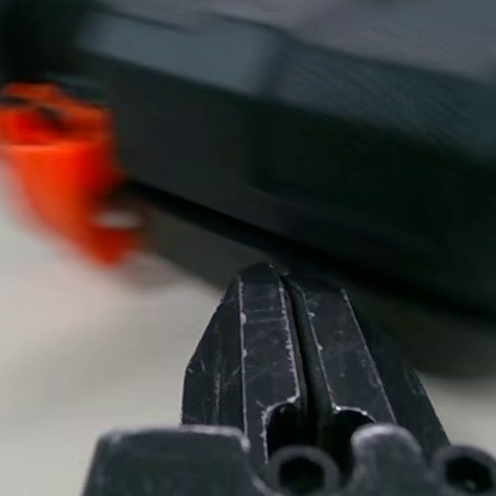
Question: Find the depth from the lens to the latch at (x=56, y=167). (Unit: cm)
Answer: about 11.4 cm

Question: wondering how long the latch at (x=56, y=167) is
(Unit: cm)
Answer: about 4.6 cm

